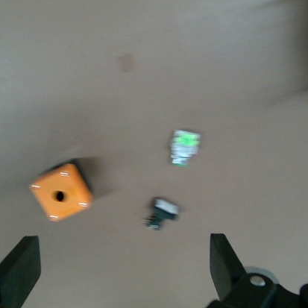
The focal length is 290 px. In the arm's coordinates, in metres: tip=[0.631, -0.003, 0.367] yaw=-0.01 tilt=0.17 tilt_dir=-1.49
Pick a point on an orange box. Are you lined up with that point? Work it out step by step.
Orange box: at (60, 193)
Where the gripper would land: (135, 113)
Gap right in the picture ≈ -0.135 m
Gap up in the picture ≈ -0.131 m
Picture right, in the arm's axes = (cos(yaw), sin(yaw)) = (cos(-0.01), sin(-0.01)) = (1.000, -0.010)
Picture up, in the arm's axes = (-sin(yaw), cos(yaw)) = (0.010, 1.000)
Move = gap right · picture right + gap up · picture up = -0.135 · (1.000, -0.010) + (-0.131) · (0.010, 1.000) = (-0.136, -0.130) m
Goal = tip + move = (0.631, -0.003) + (-0.136, -0.130) = (0.495, -0.133) m
Distance to move = √((-0.136)² + (-0.130)²) = 0.188 m
Lined up (within 0.02 m)? 0.188 ≥ 0.02, so no
